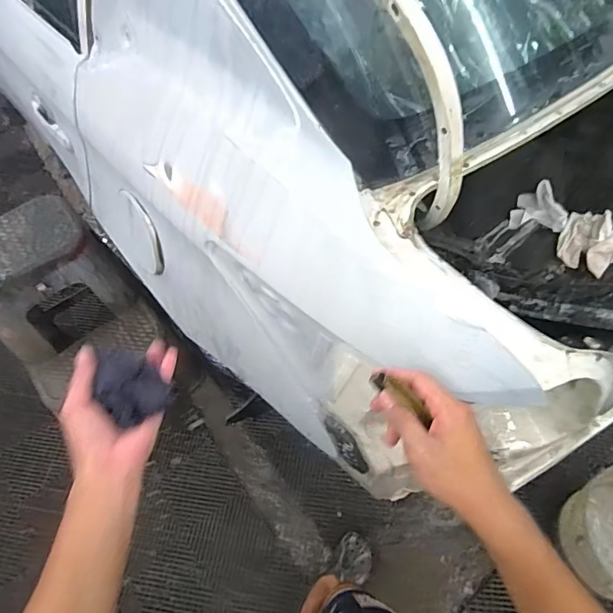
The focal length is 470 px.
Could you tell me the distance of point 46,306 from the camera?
158.1 cm

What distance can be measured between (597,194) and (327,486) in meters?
1.042

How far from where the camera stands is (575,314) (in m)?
0.921

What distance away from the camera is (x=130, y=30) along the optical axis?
0.695 metres

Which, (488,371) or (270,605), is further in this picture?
(270,605)

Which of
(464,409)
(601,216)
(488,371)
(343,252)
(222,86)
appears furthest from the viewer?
(601,216)

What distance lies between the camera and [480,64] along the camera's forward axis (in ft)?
1.994

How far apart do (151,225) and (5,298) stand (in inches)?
23.37

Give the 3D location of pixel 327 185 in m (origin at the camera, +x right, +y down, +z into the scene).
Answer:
(0.026, -0.146, 0.566)

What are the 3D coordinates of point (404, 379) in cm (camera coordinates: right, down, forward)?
(8.7, 6.5, 41.4)

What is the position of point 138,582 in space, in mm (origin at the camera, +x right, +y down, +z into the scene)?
(-439, 723, 1228)

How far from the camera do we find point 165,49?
2.138 ft

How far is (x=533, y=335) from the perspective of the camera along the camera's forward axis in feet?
1.681

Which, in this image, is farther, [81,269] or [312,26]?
[81,269]

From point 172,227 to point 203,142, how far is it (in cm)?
14.7

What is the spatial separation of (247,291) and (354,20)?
0.374m

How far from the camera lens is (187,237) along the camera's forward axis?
70.3 centimetres

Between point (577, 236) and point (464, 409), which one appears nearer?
point (464, 409)

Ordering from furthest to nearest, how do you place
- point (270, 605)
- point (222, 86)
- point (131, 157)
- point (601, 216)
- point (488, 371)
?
1. point (270, 605)
2. point (601, 216)
3. point (131, 157)
4. point (222, 86)
5. point (488, 371)

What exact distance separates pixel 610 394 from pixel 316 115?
51.9 cm

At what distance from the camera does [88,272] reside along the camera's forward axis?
1.246 m

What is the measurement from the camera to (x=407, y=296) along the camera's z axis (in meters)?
0.513

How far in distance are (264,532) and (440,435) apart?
1.094 metres
